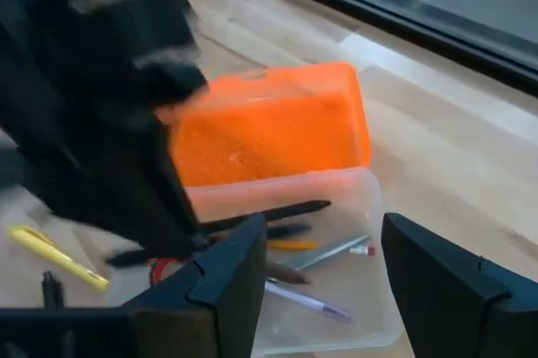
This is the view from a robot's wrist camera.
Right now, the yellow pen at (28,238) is 357 mm from the gripper tips.
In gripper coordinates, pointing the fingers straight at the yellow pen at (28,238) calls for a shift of 268 mm to the left and 122 mm down.
